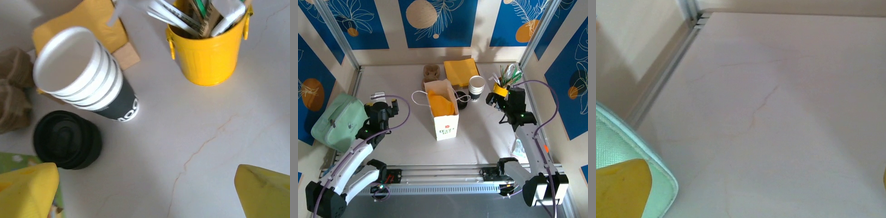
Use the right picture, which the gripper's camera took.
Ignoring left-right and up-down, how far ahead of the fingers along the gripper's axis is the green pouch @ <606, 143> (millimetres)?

approximately 69 millimetres

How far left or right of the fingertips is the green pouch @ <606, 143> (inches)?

left 4.7 inches

